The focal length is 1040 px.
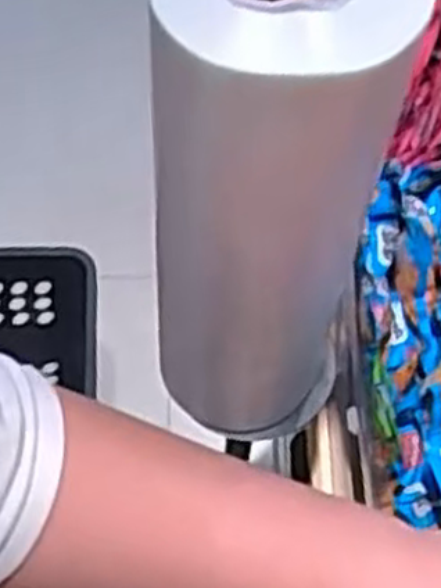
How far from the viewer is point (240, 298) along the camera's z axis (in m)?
0.481

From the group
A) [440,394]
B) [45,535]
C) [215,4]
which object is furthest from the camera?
[440,394]

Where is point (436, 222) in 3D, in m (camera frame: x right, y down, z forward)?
(0.137, -0.045, 0.664)

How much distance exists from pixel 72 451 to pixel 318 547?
0.344 feet

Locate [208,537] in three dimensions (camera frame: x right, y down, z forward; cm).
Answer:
(-0.5, 9.3, 40.1)

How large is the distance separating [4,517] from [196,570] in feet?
0.254

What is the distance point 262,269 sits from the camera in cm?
46.5

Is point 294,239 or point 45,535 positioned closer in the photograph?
point 45,535

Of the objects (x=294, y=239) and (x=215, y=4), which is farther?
(x=294, y=239)

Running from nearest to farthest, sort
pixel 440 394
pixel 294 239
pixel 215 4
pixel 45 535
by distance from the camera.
pixel 215 4, pixel 45 535, pixel 294 239, pixel 440 394

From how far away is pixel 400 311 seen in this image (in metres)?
0.620

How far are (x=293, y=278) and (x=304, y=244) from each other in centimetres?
2.1

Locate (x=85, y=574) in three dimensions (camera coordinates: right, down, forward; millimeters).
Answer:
(-51, 106, 396)

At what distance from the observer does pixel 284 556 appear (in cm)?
40.9

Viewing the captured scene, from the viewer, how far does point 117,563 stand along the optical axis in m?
0.395

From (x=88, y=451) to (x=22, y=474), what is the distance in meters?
0.030

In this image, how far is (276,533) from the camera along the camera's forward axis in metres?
0.410

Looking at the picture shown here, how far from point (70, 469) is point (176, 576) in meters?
0.060

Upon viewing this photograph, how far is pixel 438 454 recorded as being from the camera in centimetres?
56.2

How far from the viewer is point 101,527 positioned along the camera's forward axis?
38.8 cm

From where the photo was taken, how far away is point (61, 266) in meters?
1.172

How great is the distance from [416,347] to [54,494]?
299mm
